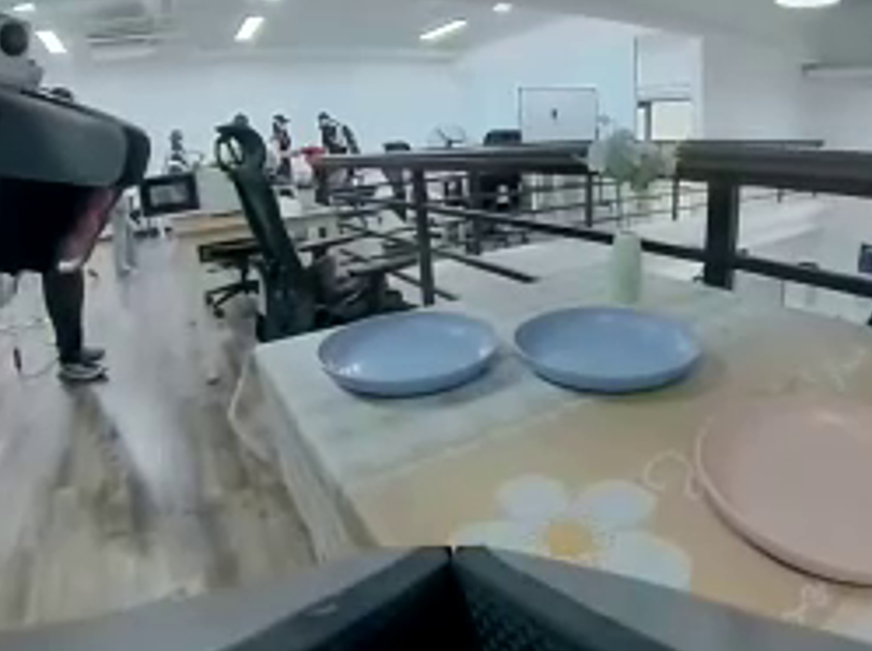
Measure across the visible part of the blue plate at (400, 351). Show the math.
Physical size ≈ 24.2 cm
Edge pixels: (320, 355), (495, 355)
Apparent size = 495 − 320 = 175 px
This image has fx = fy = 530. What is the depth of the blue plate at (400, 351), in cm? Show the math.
Distance = focal length × physical size ÷ apparent size = 530 × 24.2 ÷ 175 = 73.3 cm
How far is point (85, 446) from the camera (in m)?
1.888
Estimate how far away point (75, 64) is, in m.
4.466
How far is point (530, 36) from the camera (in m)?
5.480
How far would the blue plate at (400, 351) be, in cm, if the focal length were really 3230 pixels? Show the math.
Distance = focal length × physical size ÷ apparent size = 3230 × 24.2 ÷ 175 = 446.7 cm
